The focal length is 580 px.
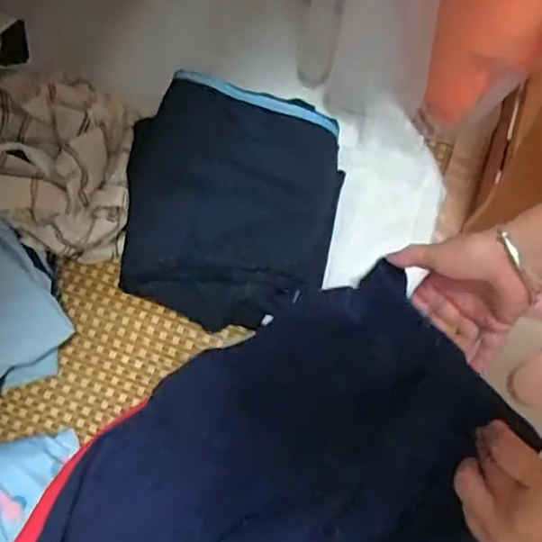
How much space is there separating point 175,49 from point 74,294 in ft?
1.394

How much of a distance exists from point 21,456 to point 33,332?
0.470 ft

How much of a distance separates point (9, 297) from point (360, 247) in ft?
1.504

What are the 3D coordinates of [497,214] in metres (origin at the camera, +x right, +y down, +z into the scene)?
(0.322, -0.080, 0.825)

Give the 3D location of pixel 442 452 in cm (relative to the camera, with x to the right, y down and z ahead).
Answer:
(15.9, 16.8, 53.6)

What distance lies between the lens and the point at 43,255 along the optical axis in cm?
74.2

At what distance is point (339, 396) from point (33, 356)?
0.374 m

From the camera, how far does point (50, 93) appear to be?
78.9cm

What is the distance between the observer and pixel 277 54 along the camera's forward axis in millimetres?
882

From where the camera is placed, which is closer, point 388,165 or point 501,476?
point 501,476

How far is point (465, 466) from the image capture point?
40.0 cm

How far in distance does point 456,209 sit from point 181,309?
414 mm

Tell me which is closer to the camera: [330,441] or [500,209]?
[330,441]

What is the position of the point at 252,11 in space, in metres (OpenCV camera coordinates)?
(-0.029, -0.410, 0.916)

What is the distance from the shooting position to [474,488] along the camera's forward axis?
0.381m

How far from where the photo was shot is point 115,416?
718 millimetres

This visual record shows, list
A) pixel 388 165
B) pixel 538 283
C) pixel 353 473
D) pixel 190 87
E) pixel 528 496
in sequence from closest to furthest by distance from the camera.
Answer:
pixel 528 496
pixel 538 283
pixel 353 473
pixel 190 87
pixel 388 165

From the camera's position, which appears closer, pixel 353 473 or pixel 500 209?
pixel 353 473

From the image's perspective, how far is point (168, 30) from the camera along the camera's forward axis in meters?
0.926

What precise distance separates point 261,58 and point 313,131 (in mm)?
240

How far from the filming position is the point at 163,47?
920 millimetres

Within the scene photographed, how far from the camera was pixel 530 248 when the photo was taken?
1.394ft

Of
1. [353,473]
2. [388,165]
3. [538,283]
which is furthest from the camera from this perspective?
[388,165]
